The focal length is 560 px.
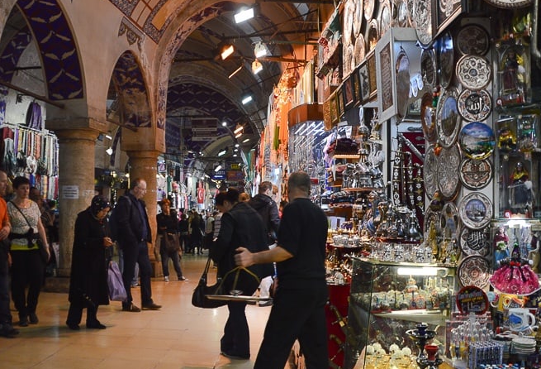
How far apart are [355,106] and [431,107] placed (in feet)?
6.66

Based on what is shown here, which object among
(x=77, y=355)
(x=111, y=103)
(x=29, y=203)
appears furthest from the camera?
(x=111, y=103)

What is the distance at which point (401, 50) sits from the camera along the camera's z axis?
4.46 m

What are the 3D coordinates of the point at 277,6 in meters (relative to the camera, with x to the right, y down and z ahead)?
(0.15, -4.27, 13.55)

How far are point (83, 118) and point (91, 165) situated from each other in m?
0.77

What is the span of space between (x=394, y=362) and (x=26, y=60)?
1047 centimetres

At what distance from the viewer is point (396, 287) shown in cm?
290

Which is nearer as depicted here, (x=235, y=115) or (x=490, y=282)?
(x=490, y=282)

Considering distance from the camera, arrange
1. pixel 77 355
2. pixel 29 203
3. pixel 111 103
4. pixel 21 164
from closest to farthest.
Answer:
pixel 77 355
pixel 29 203
pixel 21 164
pixel 111 103

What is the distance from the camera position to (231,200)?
5.20 m

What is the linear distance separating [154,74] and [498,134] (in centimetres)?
959

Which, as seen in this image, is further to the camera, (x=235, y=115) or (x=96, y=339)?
(x=235, y=115)

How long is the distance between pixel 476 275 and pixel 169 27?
9944mm

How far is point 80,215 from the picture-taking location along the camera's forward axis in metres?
5.78

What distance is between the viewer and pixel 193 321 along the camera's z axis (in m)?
6.41

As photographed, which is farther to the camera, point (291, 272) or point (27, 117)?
point (27, 117)

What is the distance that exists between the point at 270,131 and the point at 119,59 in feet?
15.1

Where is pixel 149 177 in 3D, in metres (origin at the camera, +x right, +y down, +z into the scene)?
(-2.61, -0.15, 11.92)

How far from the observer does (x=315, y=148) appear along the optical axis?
28.7ft

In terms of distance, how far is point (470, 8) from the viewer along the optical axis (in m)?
3.46

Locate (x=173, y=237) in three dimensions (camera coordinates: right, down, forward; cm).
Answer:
(-185, 102, 1054)

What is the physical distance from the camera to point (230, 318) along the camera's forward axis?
495cm

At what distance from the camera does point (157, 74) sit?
12129mm
